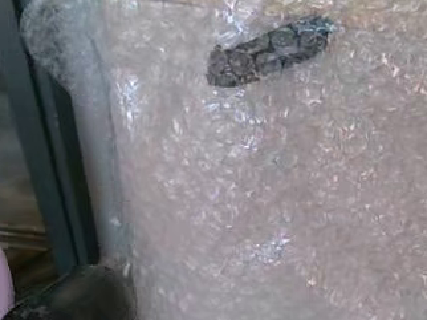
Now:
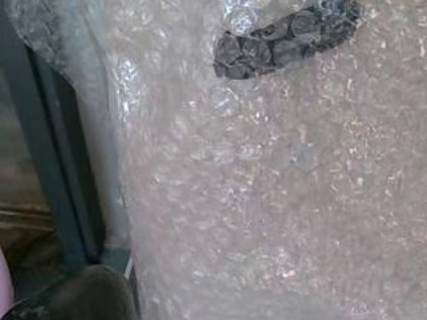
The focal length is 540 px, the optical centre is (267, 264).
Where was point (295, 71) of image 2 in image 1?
[276, 79]
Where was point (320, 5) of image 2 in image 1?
[296, 23]
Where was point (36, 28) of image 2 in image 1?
[46, 47]
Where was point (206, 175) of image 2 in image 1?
[199, 174]
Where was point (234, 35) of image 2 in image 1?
[223, 48]
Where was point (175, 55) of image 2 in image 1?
[173, 67]
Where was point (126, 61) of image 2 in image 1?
[129, 74]
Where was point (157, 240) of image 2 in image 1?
[152, 235]
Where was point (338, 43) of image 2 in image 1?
[313, 54]
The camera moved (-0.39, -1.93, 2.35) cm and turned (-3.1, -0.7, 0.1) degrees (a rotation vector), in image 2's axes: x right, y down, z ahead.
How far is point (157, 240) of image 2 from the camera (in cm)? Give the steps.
Match in image 1: (152, 235)
Lens distortion: small
Corrected for the turn = (152, 235) rotated by (3.1, 0.7, -0.1) degrees = (158, 206)
Parallax in y = 206 - 240 = -34 px
Pixels from centre = 206 - 264 = -58 px
Depth = (focal length × move down - pixels from centre × move ahead) / parallax = (540 × (-1.93) - (-58) × 2.35) / (-34) = (-1042.2 - (-136.3)) / (-34) = -905.9 / (-34) = 26.6 cm
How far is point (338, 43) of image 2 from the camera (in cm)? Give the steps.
Match in image 1: (313, 54)
Lens distortion: small
Corrected for the turn = (313, 54) rotated by (3.1, 0.7, -0.1) degrees = (320, 19)
Parallax in y = 19 - 43 = -24 px
Pixels from centre = 19 - 264 = -245 px
Depth = (focal length × move down - pixels from centre × move ahead) / parallax = (540 × (-1.93) - (-245) × 2.35) / (-24) = (-1042.2 - (-575.75)) / (-24) = -466.45 / (-24) = 19.4 cm
